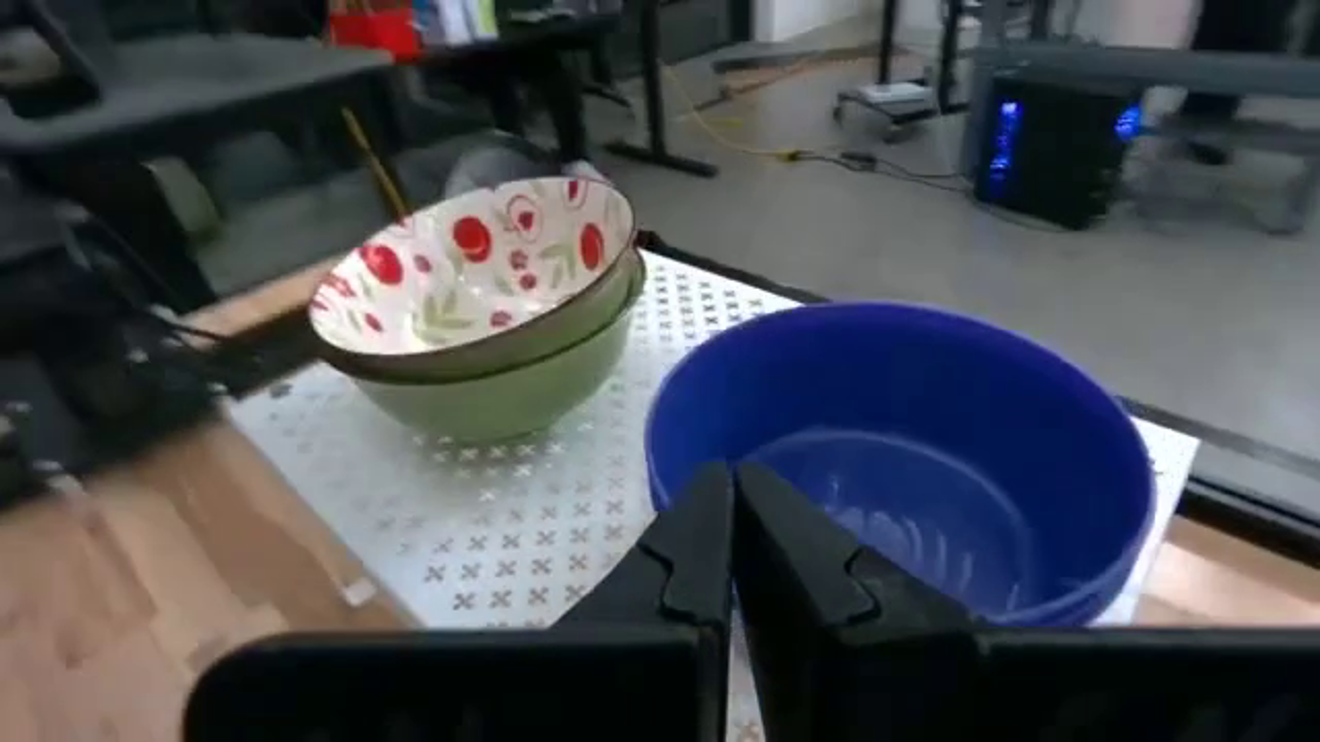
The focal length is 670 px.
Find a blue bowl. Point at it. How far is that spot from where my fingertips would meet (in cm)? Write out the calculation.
Where the fingertips would meet: pixel (738, 487), depth ≈ 10.9 cm
Blue bowl: pixel (937, 429), depth ≈ 21.4 cm
Ahead = object depth - fingertip depth = 21.4 - 10.9 = 10.5 cm
Right of the fingertips ≈ 7.4 cm
Down from the fingertips ≈ 0.0 cm
Distance = √(ahead² + right² + down²) = √(10.5² + 7.4² + 0.0²) = 12.8 cm
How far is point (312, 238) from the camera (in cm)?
276.2
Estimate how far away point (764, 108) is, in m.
3.86
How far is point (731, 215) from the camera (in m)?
2.74
